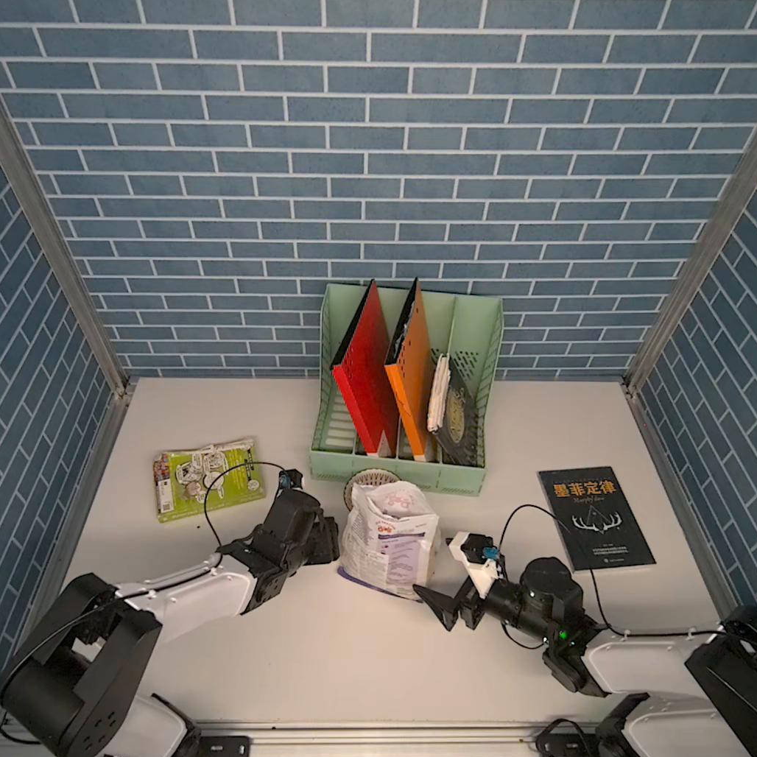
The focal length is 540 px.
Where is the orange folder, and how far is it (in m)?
(412, 376), 0.935 m
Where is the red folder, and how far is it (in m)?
(364, 380), 0.864 m
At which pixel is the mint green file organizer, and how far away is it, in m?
(469, 325), 1.050 m
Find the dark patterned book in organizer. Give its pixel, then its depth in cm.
(459, 441), 99.5 cm
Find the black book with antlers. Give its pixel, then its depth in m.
(598, 529), 0.985 m
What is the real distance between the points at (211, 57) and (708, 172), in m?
0.819
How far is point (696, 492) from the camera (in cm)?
106.9
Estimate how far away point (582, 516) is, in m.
1.003
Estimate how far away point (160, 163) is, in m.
0.892
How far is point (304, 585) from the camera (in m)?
0.911
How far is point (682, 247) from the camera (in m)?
1.018
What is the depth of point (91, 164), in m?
0.896
